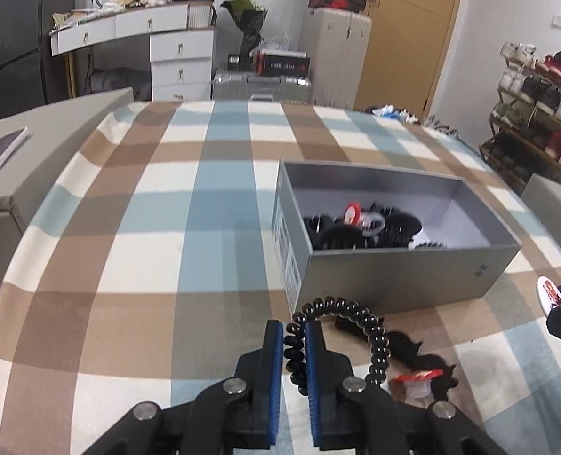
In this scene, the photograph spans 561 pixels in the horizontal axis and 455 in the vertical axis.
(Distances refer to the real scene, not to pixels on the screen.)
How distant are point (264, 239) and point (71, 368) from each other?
0.177 m

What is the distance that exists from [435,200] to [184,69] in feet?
4.997

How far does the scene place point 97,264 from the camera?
0.196 metres

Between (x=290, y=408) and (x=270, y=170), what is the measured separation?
25.3 centimetres

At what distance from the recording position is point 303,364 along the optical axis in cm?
11.4

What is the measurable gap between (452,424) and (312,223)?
0.574ft

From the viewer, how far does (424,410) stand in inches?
2.44

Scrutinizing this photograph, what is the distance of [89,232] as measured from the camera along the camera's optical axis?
0.223 meters

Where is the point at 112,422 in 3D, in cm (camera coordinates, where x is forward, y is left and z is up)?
(11.2, 9.5, -10.3)

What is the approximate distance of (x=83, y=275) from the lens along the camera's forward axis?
18.6cm

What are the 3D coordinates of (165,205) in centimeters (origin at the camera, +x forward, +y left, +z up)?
(26.1, 10.9, 2.3)

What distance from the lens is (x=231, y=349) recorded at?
16.0 centimetres

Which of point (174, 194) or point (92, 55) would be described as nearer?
point (174, 194)

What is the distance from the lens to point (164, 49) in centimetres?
122.9

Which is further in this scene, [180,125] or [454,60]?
[454,60]

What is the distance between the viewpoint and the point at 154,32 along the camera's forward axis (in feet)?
3.745

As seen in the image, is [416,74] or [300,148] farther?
[416,74]
